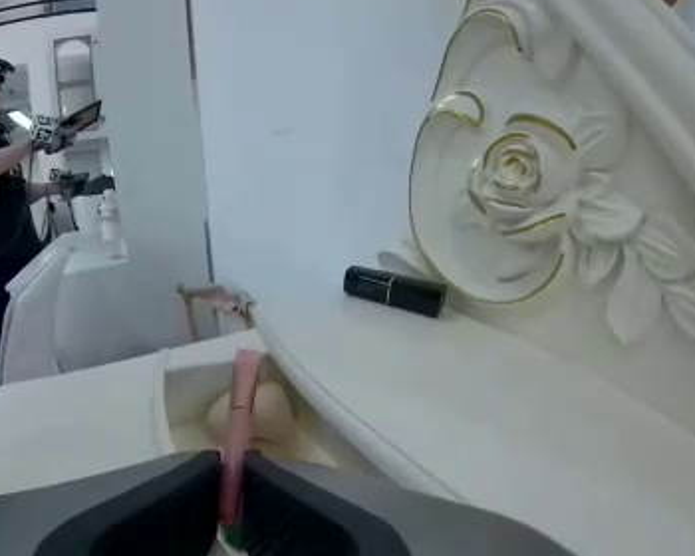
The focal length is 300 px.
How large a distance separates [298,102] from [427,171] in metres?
0.256

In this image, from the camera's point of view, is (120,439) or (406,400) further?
(120,439)

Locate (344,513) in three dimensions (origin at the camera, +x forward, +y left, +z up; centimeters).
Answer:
(6.4, -0.3, -5.7)

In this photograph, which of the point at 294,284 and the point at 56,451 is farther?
the point at 294,284

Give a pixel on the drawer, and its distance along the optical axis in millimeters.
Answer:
[173, 388], 161 millimeters

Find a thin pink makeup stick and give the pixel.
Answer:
(235, 425)

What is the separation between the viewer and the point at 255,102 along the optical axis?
18.30 inches

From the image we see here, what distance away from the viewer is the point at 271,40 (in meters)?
0.390

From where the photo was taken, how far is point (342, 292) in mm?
252

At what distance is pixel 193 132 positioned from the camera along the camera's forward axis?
2.296 ft

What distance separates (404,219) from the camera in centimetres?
29.9

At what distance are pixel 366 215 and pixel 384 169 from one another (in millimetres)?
53

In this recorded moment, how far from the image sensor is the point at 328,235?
393 millimetres

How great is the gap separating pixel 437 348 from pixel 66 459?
269mm

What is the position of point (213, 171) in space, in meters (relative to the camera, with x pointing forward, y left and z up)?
(0.687, 0.322, 0.279)

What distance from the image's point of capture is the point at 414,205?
0.764ft

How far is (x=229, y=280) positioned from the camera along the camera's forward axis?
2.415 ft

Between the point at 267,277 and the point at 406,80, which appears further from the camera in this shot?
the point at 267,277

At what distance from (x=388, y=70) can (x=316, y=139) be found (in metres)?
0.131

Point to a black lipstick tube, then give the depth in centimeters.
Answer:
[394,290], 22.1 centimeters
